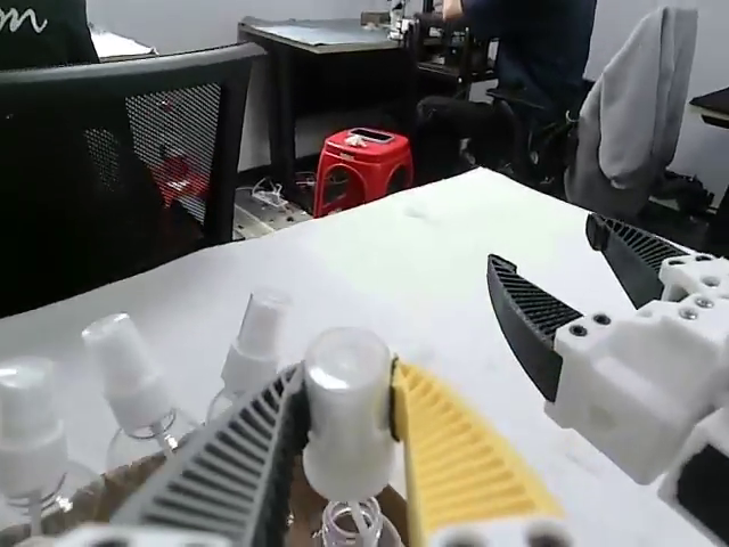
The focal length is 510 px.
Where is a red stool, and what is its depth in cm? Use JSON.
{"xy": [376, 162], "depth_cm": 170.2}
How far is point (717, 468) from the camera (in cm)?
12.7
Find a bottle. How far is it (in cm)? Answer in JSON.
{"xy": [153, 426], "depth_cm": 21.6}
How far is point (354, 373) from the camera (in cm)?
12.0
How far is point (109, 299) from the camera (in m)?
0.454
